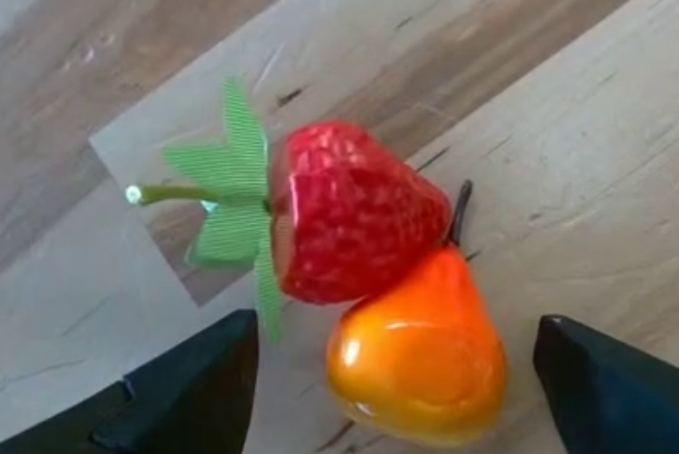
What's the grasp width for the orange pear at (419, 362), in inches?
1.1 in wide.
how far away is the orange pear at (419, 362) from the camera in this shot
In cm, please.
Maybe 8.3 cm.
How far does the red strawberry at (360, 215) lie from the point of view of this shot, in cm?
The depth is 8.7 cm.
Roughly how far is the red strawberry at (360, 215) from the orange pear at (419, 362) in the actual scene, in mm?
Just about 24 mm.
